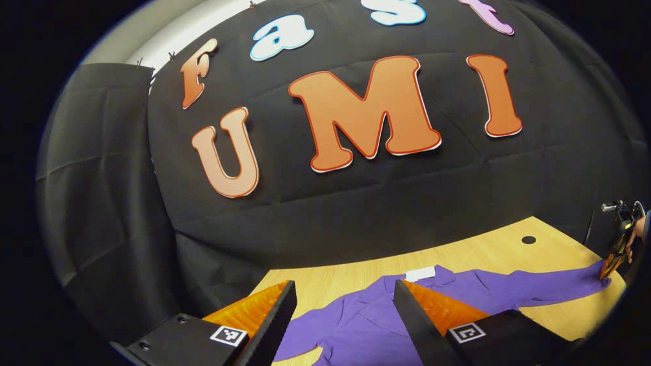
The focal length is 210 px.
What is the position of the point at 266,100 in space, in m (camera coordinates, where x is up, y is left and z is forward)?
(0.305, 0.197, 0.608)

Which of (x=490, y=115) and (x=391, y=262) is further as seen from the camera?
(x=391, y=262)

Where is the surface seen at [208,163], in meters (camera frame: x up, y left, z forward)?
(0.095, 0.469, 0.727)

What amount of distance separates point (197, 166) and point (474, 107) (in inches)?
40.49

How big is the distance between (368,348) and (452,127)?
2.204 feet

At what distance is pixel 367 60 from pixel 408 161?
1.197 ft

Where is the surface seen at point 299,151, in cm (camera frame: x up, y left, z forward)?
(11.2, 8.0, 62.9)

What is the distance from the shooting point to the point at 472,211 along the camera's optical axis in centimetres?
56.8

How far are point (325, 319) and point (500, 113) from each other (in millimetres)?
855

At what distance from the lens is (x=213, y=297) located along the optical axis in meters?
0.81

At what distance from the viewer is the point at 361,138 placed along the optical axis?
56.8 cm

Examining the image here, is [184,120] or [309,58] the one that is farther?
[184,120]

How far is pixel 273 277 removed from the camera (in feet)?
2.47

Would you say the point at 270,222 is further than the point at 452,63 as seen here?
Yes

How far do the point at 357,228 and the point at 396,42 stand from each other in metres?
0.70

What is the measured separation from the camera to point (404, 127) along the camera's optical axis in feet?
1.74

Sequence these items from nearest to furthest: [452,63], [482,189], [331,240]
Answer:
[452,63], [482,189], [331,240]

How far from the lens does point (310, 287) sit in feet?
2.07

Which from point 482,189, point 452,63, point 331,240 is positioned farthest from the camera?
point 331,240

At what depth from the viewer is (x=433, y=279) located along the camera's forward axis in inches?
18.48

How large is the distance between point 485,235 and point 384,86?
688mm

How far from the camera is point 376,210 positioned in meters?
0.64

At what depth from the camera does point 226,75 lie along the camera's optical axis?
2.022 feet
